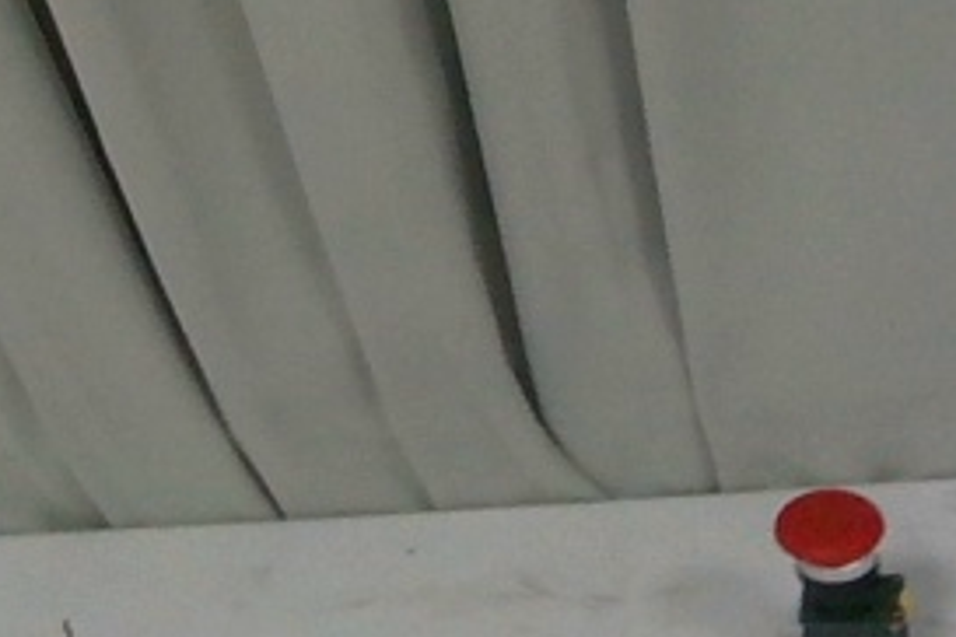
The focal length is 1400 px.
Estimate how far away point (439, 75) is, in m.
0.573
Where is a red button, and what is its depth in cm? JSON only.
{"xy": [828, 526], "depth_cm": 50.1}
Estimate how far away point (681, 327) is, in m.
0.597
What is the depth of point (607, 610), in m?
0.601
